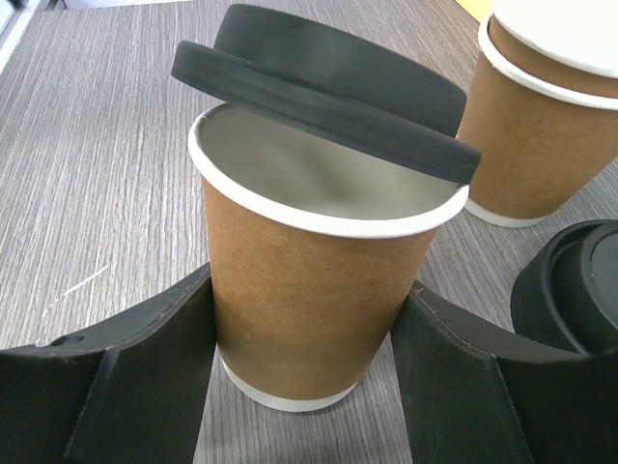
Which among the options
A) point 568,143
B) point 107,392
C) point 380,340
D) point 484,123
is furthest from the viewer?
point 484,123

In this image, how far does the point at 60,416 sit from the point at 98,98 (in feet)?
0.95

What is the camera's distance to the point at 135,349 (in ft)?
0.24

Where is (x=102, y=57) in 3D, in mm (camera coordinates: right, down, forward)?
(-176, -147, 317)

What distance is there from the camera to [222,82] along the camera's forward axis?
0.246ft

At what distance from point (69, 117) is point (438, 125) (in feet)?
0.92

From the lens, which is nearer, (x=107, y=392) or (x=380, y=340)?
(x=107, y=392)

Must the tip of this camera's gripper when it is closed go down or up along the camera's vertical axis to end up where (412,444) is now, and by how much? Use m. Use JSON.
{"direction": "down", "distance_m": 0.043}

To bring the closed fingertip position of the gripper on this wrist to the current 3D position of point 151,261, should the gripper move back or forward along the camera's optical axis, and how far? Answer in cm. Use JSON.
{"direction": "forward", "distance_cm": 5.1}

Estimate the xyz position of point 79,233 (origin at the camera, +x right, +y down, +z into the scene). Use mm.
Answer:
(-130, 1, 211)

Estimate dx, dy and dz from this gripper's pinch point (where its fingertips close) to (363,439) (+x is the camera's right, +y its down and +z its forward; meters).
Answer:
(0.024, 0.065, 0.002)

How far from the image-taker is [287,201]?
0.462ft

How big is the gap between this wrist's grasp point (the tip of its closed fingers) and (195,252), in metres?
0.08

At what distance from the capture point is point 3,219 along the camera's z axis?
0.22m

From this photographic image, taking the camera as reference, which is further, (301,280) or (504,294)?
(504,294)

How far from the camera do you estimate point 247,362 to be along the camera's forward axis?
12.2cm

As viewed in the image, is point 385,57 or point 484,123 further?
point 484,123

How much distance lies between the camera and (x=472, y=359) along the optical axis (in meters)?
0.07

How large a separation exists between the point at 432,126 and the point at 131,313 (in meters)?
0.09

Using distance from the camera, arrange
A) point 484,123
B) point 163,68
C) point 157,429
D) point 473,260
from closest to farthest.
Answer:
1. point 157,429
2. point 484,123
3. point 473,260
4. point 163,68

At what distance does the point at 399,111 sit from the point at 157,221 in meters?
0.17

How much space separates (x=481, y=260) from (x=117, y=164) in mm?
227

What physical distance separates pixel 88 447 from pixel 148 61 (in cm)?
32.3

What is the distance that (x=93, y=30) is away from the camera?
0.34 m

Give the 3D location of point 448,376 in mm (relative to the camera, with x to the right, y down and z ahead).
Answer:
(30, 31, 81)

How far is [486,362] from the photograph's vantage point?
0.209ft

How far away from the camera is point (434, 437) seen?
9.1 cm
